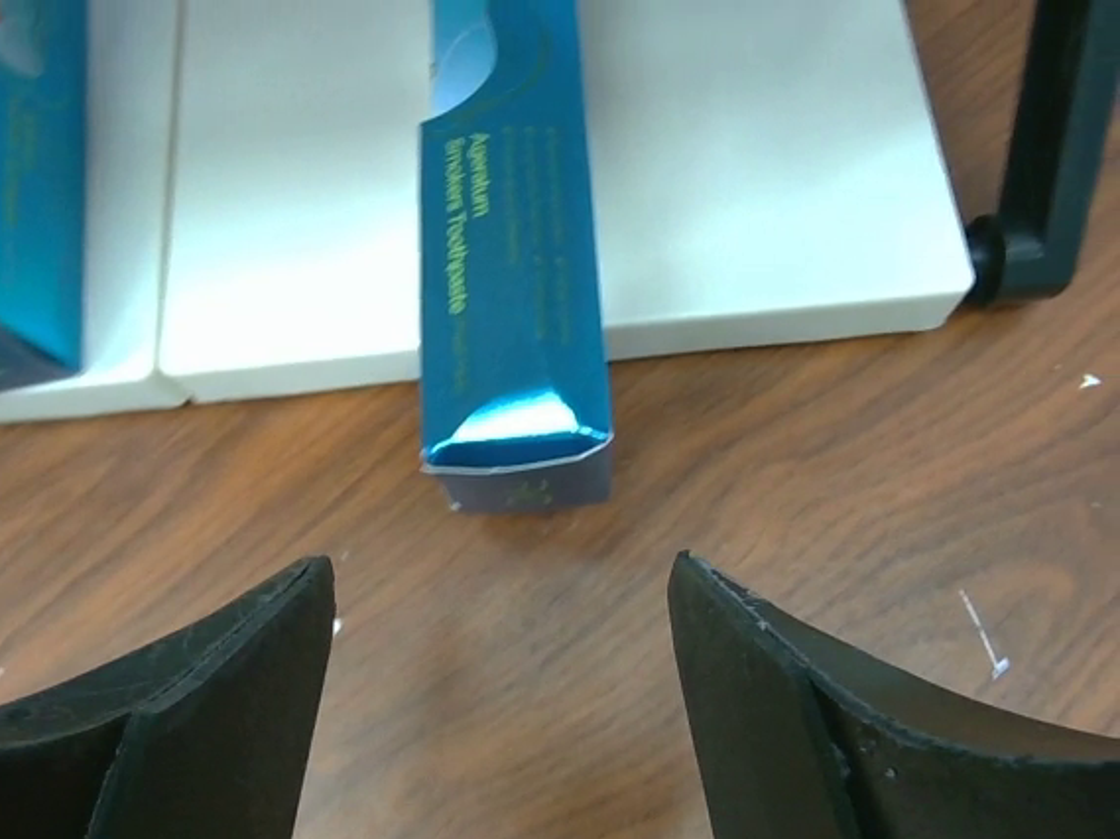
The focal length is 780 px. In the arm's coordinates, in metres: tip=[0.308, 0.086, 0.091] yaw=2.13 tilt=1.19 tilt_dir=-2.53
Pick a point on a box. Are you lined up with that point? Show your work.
Box: at (514, 369)
Going straight down, the gripper lands at: (536, 628)
Offset right in the picture ≈ 0.004 m
Offset up in the picture ≈ 0.041 m
Picture right, in the arm's axes = (cos(yaw), sin(yaw)) = (cos(2.13), sin(2.13)) = (-0.531, 0.848)
Picture up, in the arm's axes = (-sin(yaw), cos(yaw)) = (-0.848, -0.531)
Move = offset right × picture right + offset up × picture up = 0.004 × (-0.531, 0.848) + 0.041 × (-0.848, -0.531) = (-0.037, -0.018) m
Target = tip + move = (0.308, 0.086) + (-0.037, -0.018) = (0.271, 0.068) m
Length of the move = √((-0.037)² + (-0.018)²) = 0.041 m
Lined up (within 0.02 m)? 0.041 ≥ 0.02, so no
